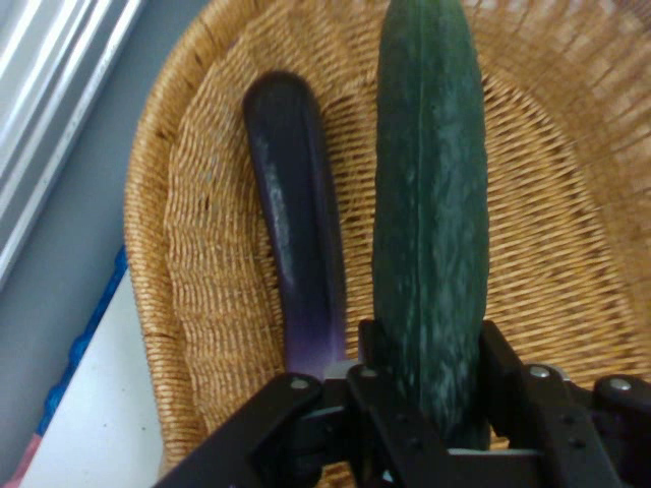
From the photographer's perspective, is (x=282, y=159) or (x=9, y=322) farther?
(x=9, y=322)

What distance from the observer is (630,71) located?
0.287m

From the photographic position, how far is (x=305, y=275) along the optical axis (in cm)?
29.5

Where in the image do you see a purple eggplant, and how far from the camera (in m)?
[301,254], 0.296 m

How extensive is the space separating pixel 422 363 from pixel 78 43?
41.1 centimetres

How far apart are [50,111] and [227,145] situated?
8.57 inches

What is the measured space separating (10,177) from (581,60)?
404mm

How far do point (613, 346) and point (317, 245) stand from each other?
0.493 feet

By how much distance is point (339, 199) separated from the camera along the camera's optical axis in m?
0.331

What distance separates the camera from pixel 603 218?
30.6 cm

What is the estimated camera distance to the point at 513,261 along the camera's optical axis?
0.312m

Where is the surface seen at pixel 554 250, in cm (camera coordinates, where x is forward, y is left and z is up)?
(31.2, -11.5, -0.4)

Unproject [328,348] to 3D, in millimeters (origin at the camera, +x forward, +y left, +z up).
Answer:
(292, -1, -50)

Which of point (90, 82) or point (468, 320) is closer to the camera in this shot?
point (468, 320)

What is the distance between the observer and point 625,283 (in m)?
0.300

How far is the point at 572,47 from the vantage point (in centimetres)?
30.5

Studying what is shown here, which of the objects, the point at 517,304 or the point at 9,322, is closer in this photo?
the point at 517,304

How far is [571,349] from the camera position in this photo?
30.1 centimetres
